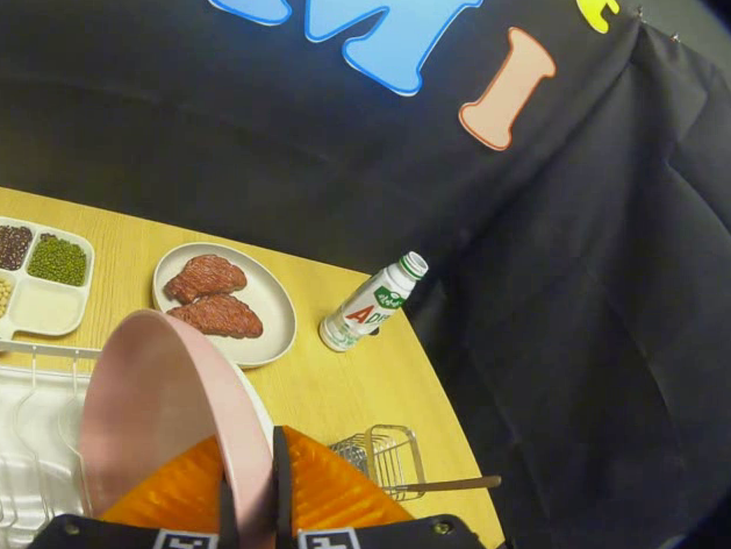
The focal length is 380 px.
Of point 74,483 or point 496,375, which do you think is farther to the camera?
point 496,375

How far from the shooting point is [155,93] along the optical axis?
381 millimetres

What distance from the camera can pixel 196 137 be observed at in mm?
461

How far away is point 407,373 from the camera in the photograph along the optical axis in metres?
0.65

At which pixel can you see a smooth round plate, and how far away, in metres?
(159, 406), 0.192 metres

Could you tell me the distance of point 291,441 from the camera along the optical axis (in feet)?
0.39

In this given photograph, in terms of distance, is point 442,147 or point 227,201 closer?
point 227,201

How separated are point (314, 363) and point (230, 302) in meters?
0.16

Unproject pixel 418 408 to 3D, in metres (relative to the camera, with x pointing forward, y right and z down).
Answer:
(0.585, 0.097, 0.246)

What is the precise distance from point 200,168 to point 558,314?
0.82m

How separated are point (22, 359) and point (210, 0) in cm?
50.8

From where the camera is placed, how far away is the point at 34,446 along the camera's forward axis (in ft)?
0.61

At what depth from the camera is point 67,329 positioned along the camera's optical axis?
0.28 metres

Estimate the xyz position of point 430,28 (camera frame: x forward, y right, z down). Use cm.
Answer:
(46.7, 13.4, -42.7)

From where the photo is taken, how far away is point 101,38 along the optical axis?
28.4 cm

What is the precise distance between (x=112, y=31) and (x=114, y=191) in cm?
27.3

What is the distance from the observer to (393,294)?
1.650ft

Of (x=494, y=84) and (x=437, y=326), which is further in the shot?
(x=437, y=326)
